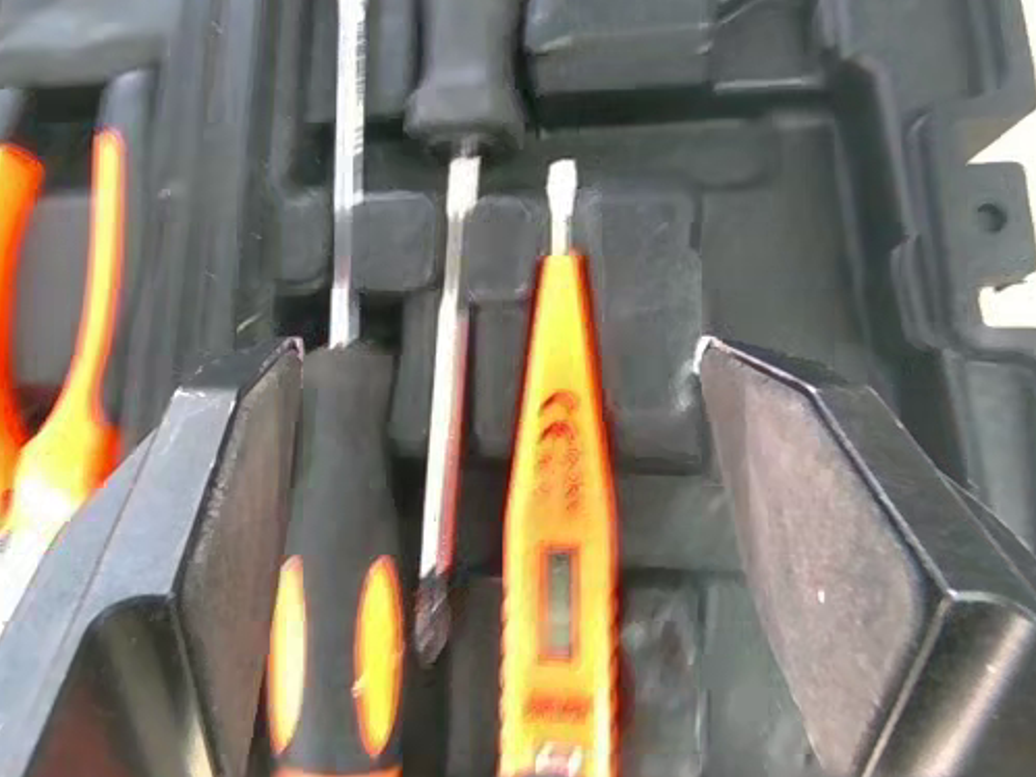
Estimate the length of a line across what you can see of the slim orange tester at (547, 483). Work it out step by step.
Actual span ~ 1.8 cm
Endpoints: (509, 483), (613, 483)
Apparent span = 613 - 509 = 104 px
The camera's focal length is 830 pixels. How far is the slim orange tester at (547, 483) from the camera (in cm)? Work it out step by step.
Depth = focal length * actual span / apparent span = 830 * 1.8 / 104 = 14.4 cm
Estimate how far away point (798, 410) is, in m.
0.111
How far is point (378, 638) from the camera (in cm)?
14.5
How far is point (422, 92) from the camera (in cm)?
16.5
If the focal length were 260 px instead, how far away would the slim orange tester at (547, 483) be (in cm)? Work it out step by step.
Depth = focal length * actual span / apparent span = 260 * 1.8 / 104 = 4.5 cm
